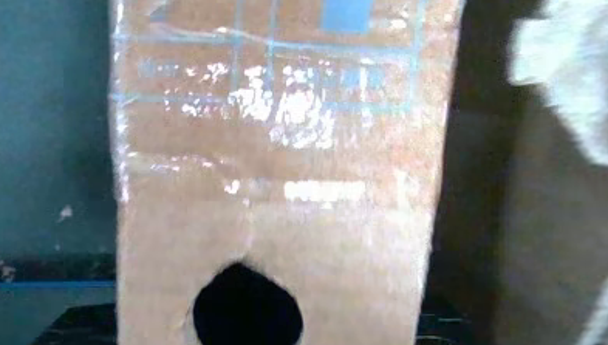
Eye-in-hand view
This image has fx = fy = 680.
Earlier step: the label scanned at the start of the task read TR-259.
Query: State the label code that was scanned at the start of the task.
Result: TR-259
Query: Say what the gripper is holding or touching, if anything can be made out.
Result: Nothing clearly visible
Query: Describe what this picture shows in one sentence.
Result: A piece of brown cardboard with shiny clear tape, light blue printed lines and a dark hole near the bottom stands in front of a dark teal background, with a crumpled white material at the upper right.
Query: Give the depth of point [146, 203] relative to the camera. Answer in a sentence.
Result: The camera's distance to point [146, 203] comes out to 0.097 metres.
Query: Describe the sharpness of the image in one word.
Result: Blurry
